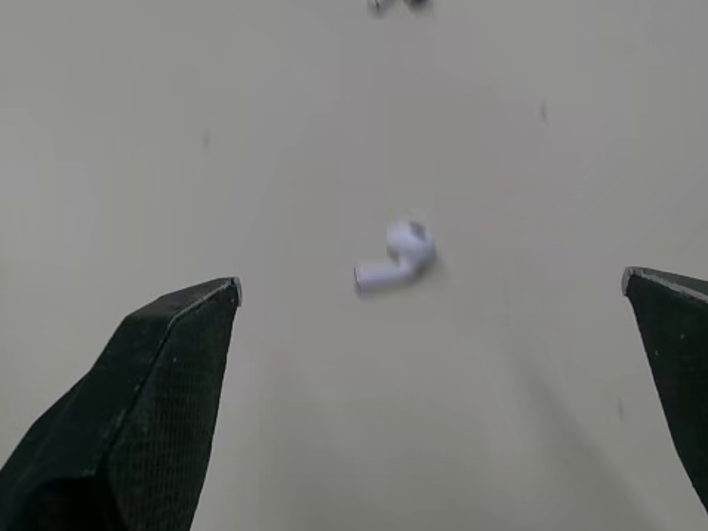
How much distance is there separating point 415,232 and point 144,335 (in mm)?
140

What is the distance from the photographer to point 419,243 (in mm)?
202

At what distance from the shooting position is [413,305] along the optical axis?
0.19 m

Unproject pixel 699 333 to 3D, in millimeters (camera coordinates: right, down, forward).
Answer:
(48, 10, 77)

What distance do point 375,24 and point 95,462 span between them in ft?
0.76

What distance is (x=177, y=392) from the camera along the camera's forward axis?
7.6 cm

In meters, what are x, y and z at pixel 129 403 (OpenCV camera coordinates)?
(-0.024, 0.015, 0.065)

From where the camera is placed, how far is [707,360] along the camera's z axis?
0.247ft

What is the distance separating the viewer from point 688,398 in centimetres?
8.1

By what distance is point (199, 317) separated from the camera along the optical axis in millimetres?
86

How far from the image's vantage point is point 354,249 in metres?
0.20

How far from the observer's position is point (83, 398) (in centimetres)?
6.6

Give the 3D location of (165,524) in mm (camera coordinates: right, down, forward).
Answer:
(-22, 31, 71)

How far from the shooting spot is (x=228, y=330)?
10.2cm
